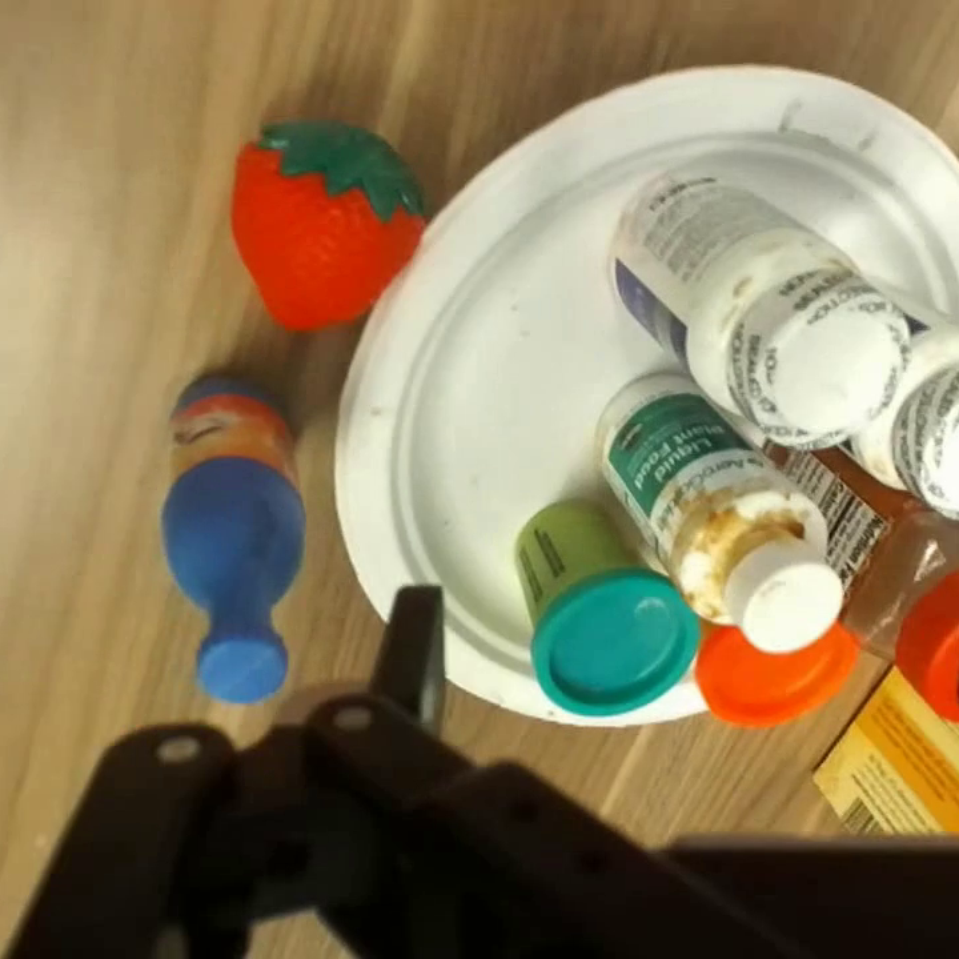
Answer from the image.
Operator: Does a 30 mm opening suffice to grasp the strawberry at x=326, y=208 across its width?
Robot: no
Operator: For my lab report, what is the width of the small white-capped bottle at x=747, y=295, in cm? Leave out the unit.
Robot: 4.2
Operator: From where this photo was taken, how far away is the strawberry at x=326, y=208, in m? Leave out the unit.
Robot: 0.218
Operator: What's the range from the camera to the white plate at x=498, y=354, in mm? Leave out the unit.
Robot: 288
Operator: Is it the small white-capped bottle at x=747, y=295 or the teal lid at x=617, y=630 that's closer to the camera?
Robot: small white-capped bottle
